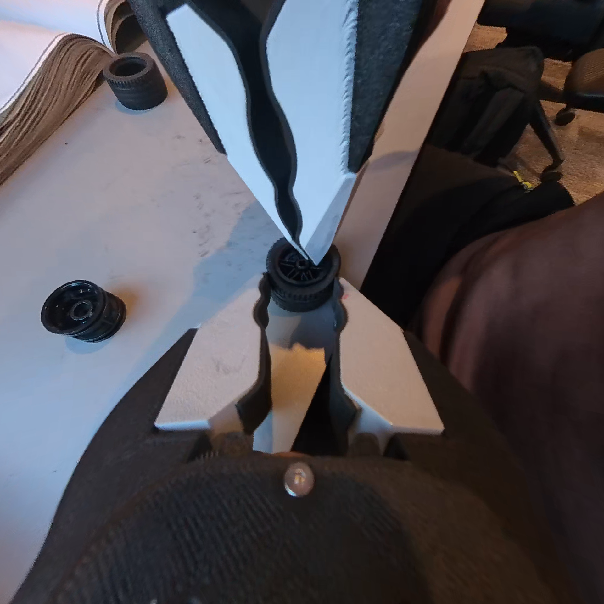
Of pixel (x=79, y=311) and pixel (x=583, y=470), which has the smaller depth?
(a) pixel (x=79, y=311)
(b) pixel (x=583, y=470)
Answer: b
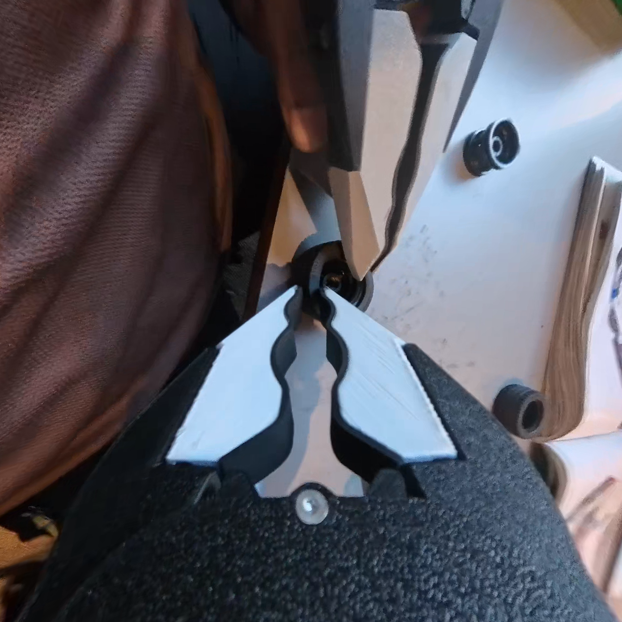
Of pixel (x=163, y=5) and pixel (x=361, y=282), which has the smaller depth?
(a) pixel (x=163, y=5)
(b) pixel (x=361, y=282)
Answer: a
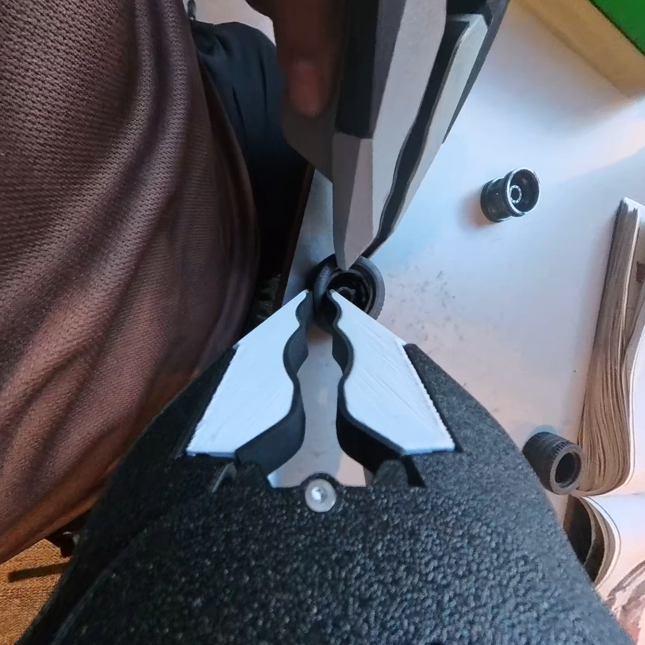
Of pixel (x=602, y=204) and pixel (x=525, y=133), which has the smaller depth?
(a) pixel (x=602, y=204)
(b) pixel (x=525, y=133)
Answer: b
